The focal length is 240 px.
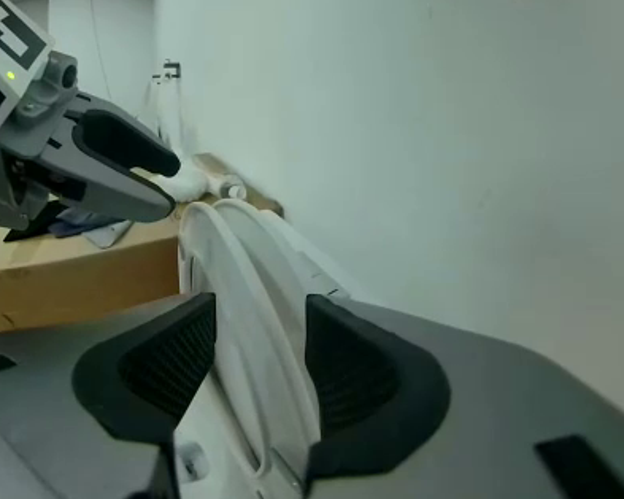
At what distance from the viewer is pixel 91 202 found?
0.369 feet

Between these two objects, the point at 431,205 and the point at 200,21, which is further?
the point at 200,21

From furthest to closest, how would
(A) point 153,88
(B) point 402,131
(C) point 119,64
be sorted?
1. (C) point 119,64
2. (A) point 153,88
3. (B) point 402,131

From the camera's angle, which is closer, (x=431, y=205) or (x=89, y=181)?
(x=89, y=181)

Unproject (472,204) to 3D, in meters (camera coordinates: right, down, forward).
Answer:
(0.175, -0.040, 0.246)

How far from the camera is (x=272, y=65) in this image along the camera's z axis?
1.370ft

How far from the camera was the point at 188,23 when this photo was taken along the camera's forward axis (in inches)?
30.08

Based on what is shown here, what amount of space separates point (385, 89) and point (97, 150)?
336 millimetres

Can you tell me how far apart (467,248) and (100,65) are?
12.415 ft

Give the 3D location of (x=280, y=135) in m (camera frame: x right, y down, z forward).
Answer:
(-0.063, -0.244, 0.479)

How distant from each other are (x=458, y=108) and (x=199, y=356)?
0.992 ft

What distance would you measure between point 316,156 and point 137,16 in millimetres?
3556

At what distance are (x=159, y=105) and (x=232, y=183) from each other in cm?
85.1

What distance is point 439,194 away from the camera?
27.2 cm

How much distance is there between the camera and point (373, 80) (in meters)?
0.274

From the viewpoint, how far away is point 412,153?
278 mm

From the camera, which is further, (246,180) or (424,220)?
(246,180)

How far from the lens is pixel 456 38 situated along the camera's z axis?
181 mm

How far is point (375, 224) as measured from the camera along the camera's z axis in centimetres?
35.9

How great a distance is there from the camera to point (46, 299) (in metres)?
0.308

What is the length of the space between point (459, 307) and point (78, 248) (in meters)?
0.608

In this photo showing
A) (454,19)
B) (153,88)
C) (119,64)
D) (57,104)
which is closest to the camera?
(57,104)

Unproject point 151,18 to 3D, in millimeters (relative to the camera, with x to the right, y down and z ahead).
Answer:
(-1917, -2819, 1647)
